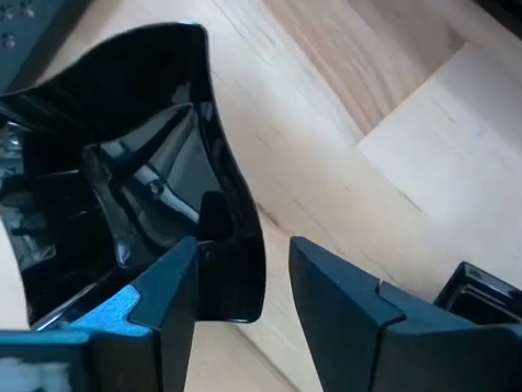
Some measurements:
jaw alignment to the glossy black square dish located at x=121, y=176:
50 mm to the left / 11 mm up
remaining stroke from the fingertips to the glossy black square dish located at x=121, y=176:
44 mm
